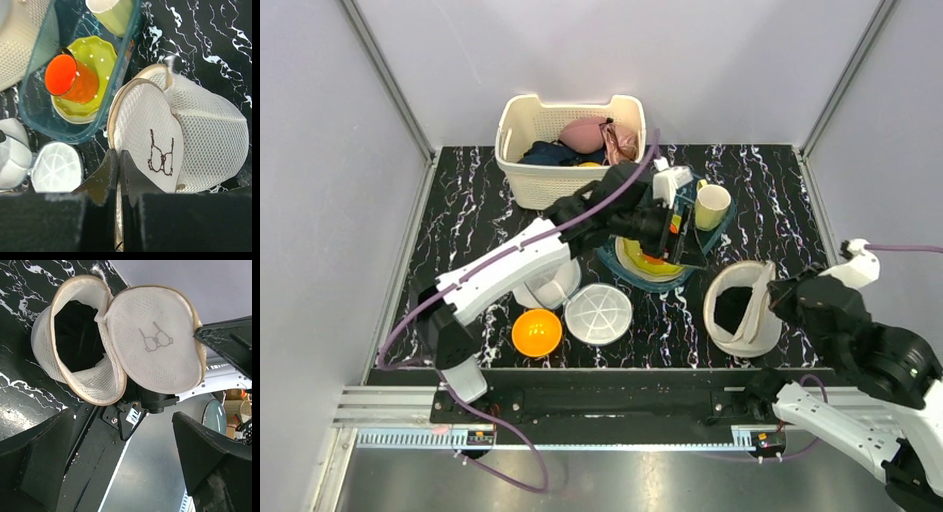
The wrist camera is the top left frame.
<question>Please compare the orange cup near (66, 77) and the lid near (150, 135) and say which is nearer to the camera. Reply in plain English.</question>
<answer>The lid is nearer the lens.</answer>
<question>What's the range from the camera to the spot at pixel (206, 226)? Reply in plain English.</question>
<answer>I'd estimate 3.1cm.</answer>
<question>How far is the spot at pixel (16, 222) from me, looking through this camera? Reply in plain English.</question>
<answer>3.1cm, roughly.</answer>
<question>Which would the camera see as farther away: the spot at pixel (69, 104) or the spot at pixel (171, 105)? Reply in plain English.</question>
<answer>The spot at pixel (69, 104), it's more distant.</answer>
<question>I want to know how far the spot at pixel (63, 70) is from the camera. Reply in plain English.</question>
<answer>Its depth is about 43.3cm.</answer>
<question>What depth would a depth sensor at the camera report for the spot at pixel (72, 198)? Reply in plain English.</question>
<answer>Somewhere near 3.4cm.</answer>
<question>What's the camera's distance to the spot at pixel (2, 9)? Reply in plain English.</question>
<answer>I'd say 42.4cm.</answer>
